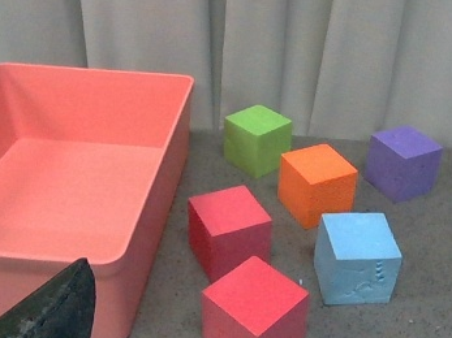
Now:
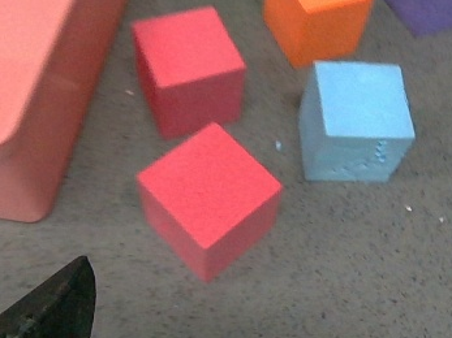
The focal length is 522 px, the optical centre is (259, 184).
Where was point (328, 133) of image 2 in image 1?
[338, 258]
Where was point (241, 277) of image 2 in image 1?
out of view
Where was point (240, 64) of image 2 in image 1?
[269, 219]
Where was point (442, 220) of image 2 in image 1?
[438, 327]
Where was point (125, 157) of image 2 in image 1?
[183, 297]
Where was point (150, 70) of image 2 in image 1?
[203, 226]
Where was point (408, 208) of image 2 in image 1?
[409, 320]
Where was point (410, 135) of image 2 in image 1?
[399, 256]
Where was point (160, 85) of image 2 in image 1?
[212, 234]
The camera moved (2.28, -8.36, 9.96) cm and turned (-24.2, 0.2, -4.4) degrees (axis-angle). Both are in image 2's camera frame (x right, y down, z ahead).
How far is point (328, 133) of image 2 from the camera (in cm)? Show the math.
Same point in image 1: (338, 258)
Lens distortion: small
Corrected for the turn = (338, 258) rotated by (24.2, -0.2, 4.4) degrees = (341, 39)
Shift in y = 39 - 133 = -94 px
Pixels from centre = 39 - 184 = -145 px
Depth = (focal length * move down - pixels from centre * move ahead) / shift = (522 * (-8.36) - (-145) * 9.96) / (-94) = (-4363.92 - (-1444.2)) / (-94) = -2919.72 / (-94) = 31.1 cm
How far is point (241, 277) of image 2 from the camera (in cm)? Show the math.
Same point in image 1: out of view, so can't triangulate
Estimated depth ~ 32.1 cm
